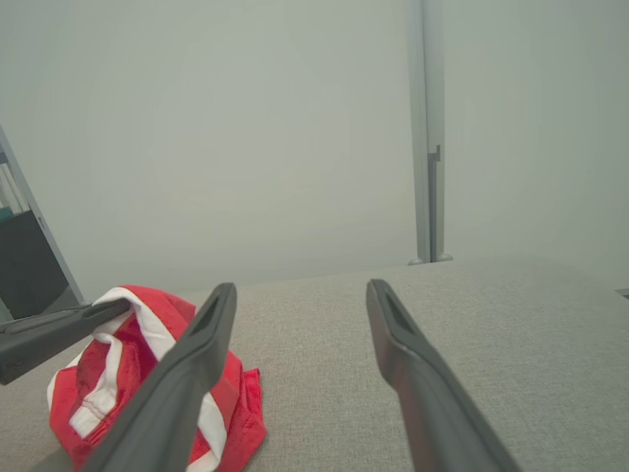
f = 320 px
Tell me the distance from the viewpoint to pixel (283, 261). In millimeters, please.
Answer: 837 millimeters.
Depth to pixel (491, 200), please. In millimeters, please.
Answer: 767 millimeters.
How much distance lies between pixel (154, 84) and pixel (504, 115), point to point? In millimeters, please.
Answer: 743 millimeters.
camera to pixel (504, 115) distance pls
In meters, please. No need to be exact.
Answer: 0.71 meters.
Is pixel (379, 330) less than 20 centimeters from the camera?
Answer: Yes.
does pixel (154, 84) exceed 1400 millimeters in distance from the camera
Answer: No.
